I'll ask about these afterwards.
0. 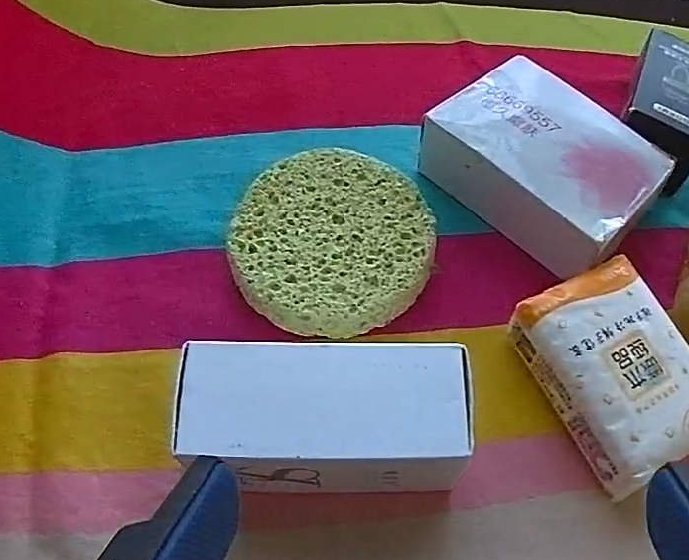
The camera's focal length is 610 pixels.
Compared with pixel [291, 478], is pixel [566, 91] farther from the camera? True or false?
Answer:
True
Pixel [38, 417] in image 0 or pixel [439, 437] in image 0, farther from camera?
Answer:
Pixel [38, 417] in image 0
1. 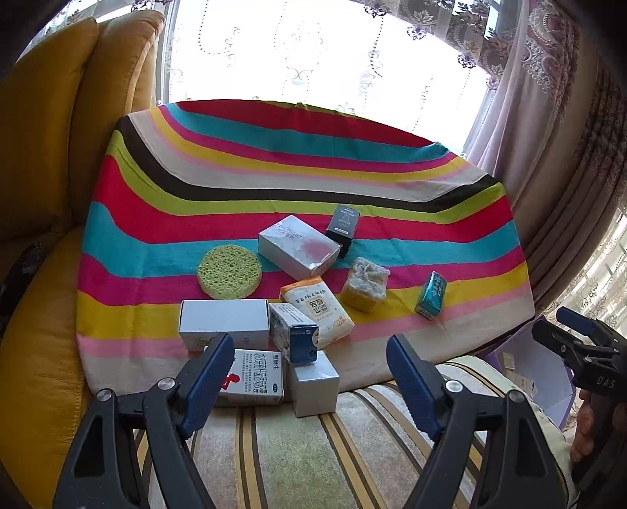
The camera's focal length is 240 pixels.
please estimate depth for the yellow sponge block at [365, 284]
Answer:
28.0 centimetres
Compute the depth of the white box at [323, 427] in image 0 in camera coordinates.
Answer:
16.3 centimetres
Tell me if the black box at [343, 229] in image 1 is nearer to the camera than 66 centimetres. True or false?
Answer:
True
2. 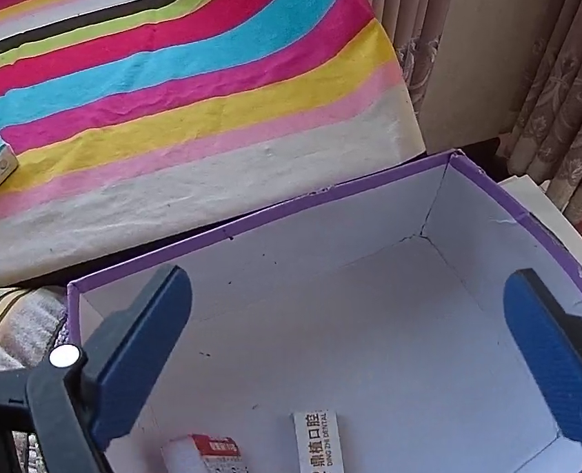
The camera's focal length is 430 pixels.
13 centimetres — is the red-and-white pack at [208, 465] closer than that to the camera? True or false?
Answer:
False
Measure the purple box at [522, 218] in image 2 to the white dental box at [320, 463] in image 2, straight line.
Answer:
22.5 centimetres
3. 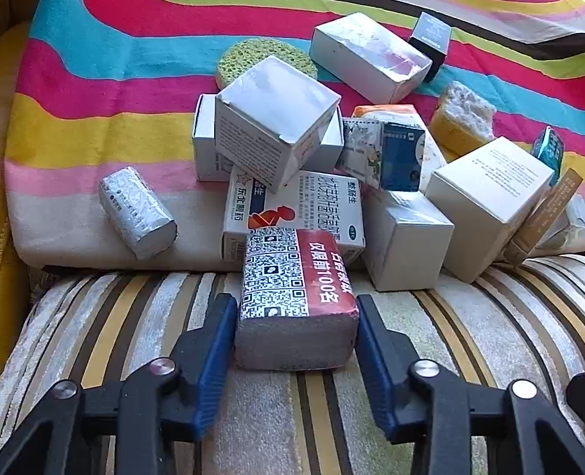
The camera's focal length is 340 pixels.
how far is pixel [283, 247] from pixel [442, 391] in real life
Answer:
8.2 centimetres
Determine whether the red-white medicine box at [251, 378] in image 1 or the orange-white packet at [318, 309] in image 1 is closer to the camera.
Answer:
The red-white medicine box
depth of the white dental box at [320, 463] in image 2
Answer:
27.1 centimetres
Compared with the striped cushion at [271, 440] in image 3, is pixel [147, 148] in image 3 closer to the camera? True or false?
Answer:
False
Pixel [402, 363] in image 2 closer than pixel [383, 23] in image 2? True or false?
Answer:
True
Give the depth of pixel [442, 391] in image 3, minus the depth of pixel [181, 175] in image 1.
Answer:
-31.1 centimetres
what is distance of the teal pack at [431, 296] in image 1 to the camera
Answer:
29.6 centimetres
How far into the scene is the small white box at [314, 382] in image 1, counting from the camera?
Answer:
16.6 centimetres
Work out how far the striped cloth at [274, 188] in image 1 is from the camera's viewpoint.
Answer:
45.2 centimetres
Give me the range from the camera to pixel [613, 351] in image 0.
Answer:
18.6 centimetres
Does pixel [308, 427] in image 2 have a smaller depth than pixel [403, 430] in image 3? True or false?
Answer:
False
